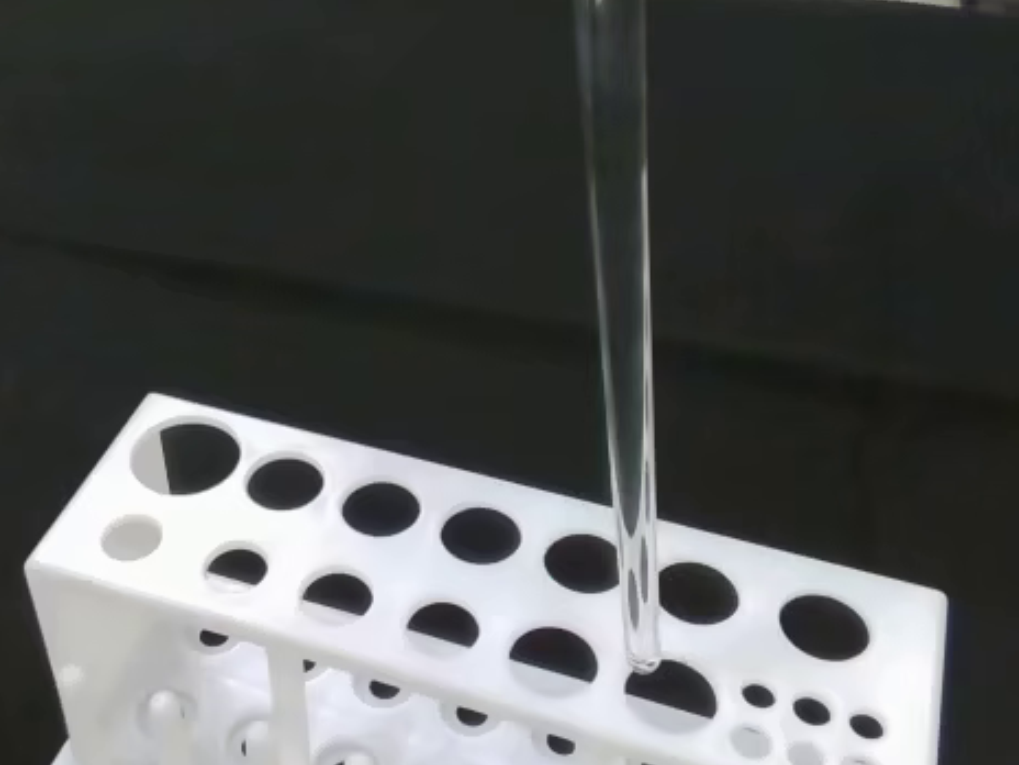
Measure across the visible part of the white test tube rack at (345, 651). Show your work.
True size: about 23.2 cm
Edge pixels: (42, 625), (942, 663)
Size in pixels = sqrt((942 - 42)^2 + (663 - 625)^2) = 901 px
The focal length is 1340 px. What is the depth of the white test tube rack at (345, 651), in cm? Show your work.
Distance = focal length * true size / size in pixels = 1340 * 23.2 / 901 = 34.5 cm
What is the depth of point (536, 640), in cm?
43.2
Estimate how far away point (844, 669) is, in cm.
32.5
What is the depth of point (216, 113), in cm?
69.5
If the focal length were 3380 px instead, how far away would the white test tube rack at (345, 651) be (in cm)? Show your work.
Distance = focal length * true size / size in pixels = 3380 * 23.2 / 901 = 87.0 cm
